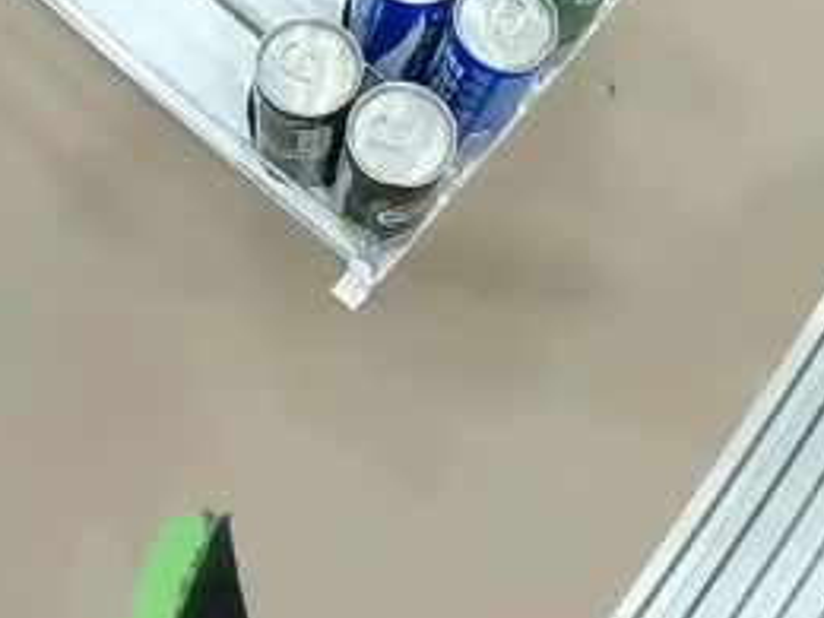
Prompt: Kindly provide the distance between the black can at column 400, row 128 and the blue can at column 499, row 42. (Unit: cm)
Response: 6.2 cm

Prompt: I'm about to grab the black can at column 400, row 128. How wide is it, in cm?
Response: 4.9 cm

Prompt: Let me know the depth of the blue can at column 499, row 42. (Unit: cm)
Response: 53.7 cm

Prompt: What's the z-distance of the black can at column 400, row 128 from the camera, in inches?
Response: 20.8 in

